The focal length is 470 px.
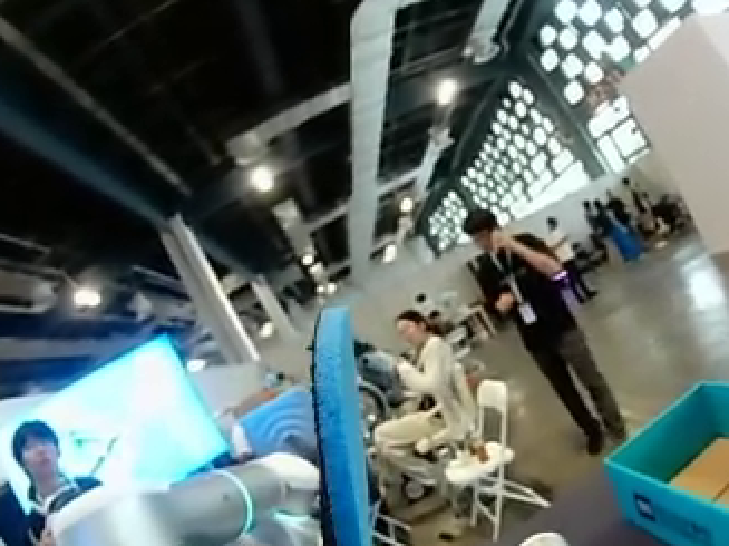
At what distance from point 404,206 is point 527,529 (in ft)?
23.744

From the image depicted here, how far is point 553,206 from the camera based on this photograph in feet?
24.875

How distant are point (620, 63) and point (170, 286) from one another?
7403mm

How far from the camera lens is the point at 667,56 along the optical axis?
4055 mm

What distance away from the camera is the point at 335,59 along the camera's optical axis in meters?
5.376

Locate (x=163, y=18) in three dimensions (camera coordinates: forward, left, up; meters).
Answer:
(3.620, 1.776, 2.469)

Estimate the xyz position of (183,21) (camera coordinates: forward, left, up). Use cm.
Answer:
(376.3, 163.2, 248.4)

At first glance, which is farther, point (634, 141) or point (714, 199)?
point (634, 141)

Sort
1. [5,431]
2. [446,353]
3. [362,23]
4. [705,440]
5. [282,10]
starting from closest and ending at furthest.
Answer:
[705,440] < [5,431] < [446,353] < [282,10] < [362,23]

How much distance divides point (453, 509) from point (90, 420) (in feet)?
7.668

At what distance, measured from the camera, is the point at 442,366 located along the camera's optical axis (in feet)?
8.911

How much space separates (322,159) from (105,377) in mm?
5780

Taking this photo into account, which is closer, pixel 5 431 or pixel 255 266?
pixel 5 431

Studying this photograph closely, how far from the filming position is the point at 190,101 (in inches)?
185.99

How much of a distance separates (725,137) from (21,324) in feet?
27.928

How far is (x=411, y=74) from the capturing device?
656.2cm

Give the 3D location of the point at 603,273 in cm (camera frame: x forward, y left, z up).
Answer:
(732.5, -403.4, 18.0)

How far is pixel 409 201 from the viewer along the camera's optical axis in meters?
7.929

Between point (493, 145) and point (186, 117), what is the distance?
5353 mm

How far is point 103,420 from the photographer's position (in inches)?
71.66

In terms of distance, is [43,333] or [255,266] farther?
[255,266]

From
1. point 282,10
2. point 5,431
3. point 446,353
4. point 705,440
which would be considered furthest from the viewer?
point 282,10

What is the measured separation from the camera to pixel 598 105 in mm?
6561
